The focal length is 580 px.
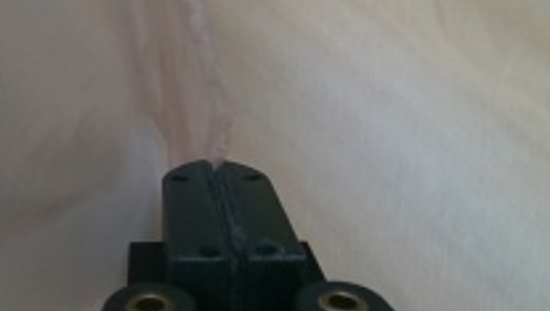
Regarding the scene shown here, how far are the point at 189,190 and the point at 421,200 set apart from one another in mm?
98

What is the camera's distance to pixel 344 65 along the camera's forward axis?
212 mm

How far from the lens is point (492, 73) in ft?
0.668

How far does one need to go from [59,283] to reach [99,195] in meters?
0.032

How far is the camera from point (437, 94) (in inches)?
7.92

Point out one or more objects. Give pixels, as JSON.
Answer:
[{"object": "bag film", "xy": [184, 33]}]

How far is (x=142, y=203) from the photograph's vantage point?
188mm

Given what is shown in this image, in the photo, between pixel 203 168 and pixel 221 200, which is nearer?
pixel 221 200

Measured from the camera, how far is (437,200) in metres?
0.182

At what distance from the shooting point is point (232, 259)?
80 mm

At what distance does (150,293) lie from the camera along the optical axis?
7.1 centimetres

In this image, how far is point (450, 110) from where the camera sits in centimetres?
19.7

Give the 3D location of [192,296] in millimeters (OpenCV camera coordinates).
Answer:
(-11, 19, 78)

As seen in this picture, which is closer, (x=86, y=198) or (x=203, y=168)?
(x=203, y=168)

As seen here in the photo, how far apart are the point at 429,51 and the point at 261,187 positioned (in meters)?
0.125

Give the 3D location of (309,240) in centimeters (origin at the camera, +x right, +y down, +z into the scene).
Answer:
(0.9, 2.6, 17.8)

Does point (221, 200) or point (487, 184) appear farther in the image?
point (487, 184)

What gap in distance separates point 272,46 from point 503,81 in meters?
0.077
